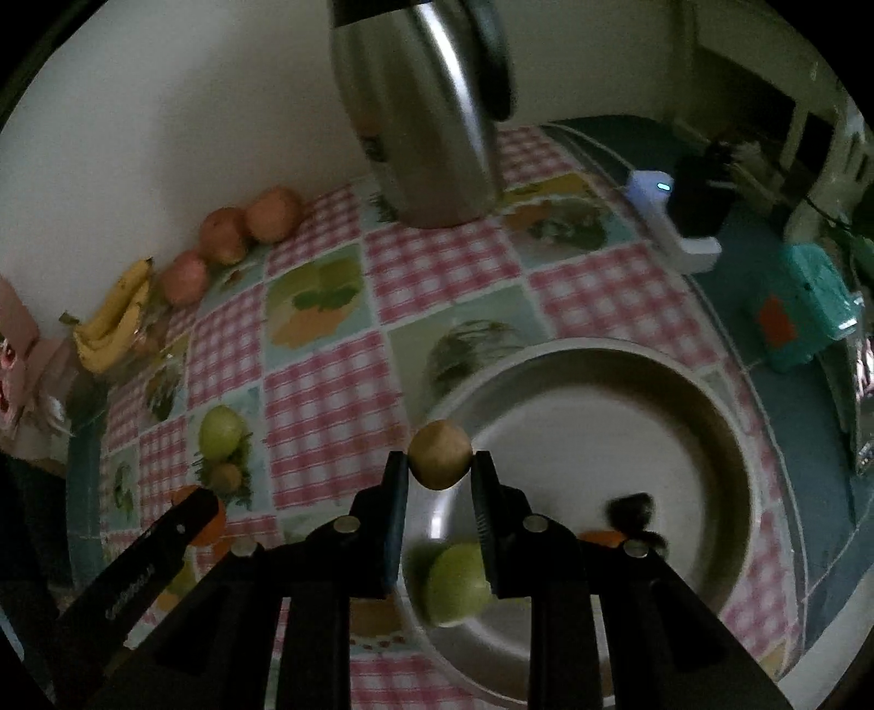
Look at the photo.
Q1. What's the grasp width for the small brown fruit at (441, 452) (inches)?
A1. 1.0 inches or so.

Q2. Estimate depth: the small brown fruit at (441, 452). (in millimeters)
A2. I'd estimate 118 millimeters.

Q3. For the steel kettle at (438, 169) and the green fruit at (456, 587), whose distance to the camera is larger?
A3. The more distant is the steel kettle.

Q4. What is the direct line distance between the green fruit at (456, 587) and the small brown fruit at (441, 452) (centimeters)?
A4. About 9.4 centimeters apart.

